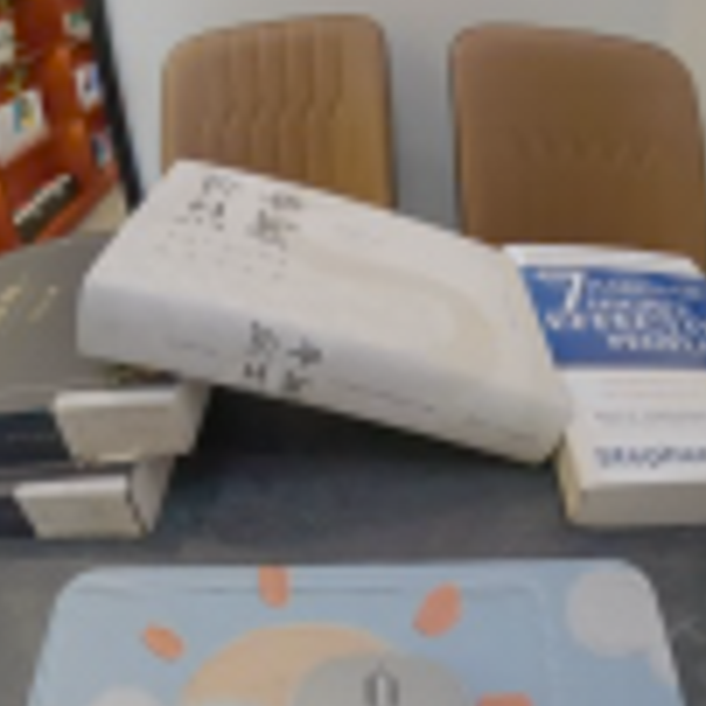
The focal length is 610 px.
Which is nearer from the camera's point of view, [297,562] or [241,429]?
[297,562]

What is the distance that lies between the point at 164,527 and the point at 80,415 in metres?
0.064

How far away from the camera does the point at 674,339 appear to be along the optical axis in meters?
0.307

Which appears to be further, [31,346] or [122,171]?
[122,171]

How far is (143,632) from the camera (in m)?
0.216

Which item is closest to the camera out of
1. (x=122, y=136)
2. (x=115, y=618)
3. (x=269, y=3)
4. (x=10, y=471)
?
(x=115, y=618)

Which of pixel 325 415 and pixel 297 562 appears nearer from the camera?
pixel 297 562

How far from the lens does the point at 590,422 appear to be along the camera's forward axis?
25.7 cm

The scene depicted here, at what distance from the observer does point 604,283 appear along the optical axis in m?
0.355

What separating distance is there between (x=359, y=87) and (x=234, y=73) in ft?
0.737

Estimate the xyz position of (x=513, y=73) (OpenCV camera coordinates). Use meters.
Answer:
(0.213, -0.407, 0.773)

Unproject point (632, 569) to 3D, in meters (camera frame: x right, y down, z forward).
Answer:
(0.117, 0.084, 0.223)

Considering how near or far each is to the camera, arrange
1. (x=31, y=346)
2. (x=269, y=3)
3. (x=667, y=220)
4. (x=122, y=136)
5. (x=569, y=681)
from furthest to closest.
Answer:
(x=122, y=136)
(x=269, y=3)
(x=667, y=220)
(x=31, y=346)
(x=569, y=681)

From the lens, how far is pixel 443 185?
126.8 centimetres

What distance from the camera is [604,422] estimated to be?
25.7 cm

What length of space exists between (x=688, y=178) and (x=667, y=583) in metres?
0.825

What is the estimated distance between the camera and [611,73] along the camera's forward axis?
0.777 m

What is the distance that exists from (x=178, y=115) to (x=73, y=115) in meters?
2.099

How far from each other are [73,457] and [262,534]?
9.3 cm

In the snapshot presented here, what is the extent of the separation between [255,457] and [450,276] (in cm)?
13.7

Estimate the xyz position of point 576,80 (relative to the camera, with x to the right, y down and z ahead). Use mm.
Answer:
(308, -417, 781)

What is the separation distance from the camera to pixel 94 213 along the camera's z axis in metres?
2.946

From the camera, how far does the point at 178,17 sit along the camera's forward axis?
1.065 m
